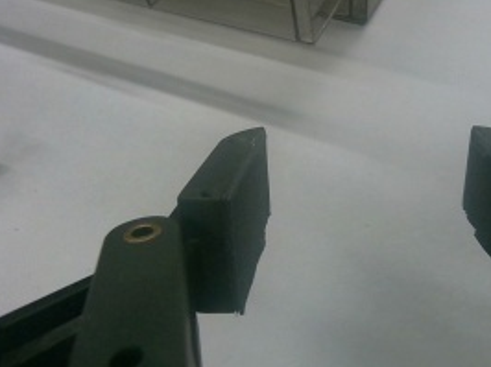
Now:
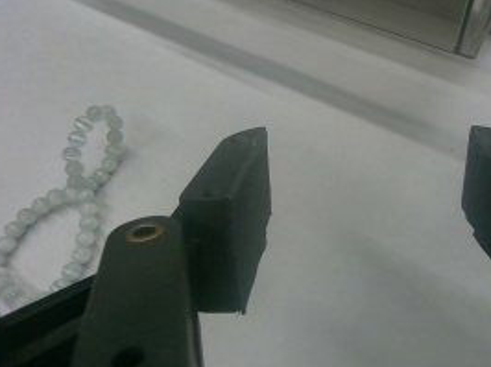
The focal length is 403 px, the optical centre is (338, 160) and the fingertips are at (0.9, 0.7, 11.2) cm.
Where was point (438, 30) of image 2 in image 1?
[284, 23]
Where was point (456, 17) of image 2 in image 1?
[286, 8]
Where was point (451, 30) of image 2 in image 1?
[287, 20]
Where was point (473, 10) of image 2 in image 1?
out of view
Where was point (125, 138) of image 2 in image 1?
out of view
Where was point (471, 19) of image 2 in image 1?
[297, 8]
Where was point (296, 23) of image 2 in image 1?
[177, 31]
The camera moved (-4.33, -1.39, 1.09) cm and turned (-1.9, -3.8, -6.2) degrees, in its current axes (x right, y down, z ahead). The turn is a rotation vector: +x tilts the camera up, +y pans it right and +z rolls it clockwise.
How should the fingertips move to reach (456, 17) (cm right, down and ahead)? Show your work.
Match in image 1: (286, 8)
Lens distortion: small
Corrected for the turn = (286, 8) rotated by (1.9, 3.8, 6.2) degrees = (330, -10)
Disparity in x = 330 − 456 = -126 px
Pixels from centre = 330 − 338 = -8 px
Depth = (focal length × move right − pixels from centre × move ahead) / disparity = (403 × (-4.33) − (-8) × 1.09) / (-126) = (-1744.99 − (-8.72)) / (-126) = -1736.27 / (-126) = 13.8 cm
Right of the camera = (x − centre x) × depth / focal length = (456 − 338) × 13.8 / 403 = 4.0 cm
Down from the camera = (y − centre y) × depth / focal length = (17 − 160) × 13.8 / 403 = -4.9 cm
Offset = (right, down, depth) − fingertips = (4.0, -4.9, 13.8) − (0.9, 0.7, 11.2) = (3.1, -5.6, 2.6) cm
Between the fingers? no
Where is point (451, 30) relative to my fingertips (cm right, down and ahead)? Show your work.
Match in image 1: (287, 20)
Lens distortion: small
Corrected for the turn = (287, 20) rotated by (1.9, 3.8, 6.2) degrees = (330, 2)
Disparity in x = 330 − 451 = -121 px
Pixels from centre = 330 − 338 = -8 px
Depth = (focal length × move right − pixels from centre × move ahead) / disparity = (403 × (-4.33) − (-8) × 1.09) / (-121) = (-1744.99 − (-8.72)) / (-121) = -1736.27 / (-121) = 14.3 cm
Right of the camera = (x − centre x) × depth / focal length = (451 − 338) × 14.3 / 403 = 4.0 cm
Down from the camera = (y − centre y) × depth / focal length = (30 − 160) × 14.3 / 403 = -4.6 cm
Offset = (right, down, depth) − fingertips = (4.0, -4.6, 14.3) − (0.9, 0.7, 11.2) = (3.1, -5.3, 3.1) cm
Between the fingers? no
